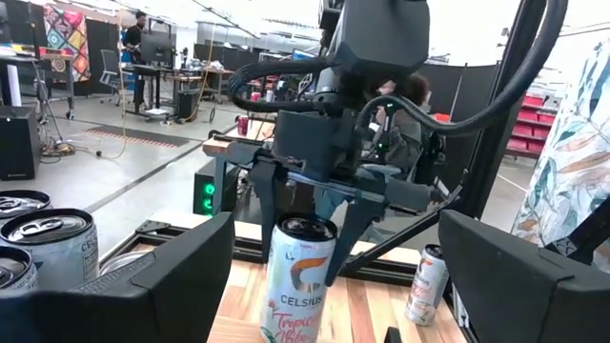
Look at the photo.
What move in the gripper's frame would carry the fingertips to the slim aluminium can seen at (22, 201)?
left by 24.6cm; down by 5.2cm; forward by 13.2cm
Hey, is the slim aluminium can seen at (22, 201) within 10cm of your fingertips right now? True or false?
false
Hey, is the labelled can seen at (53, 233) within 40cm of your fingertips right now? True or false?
true
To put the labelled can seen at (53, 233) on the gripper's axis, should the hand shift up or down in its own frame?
down
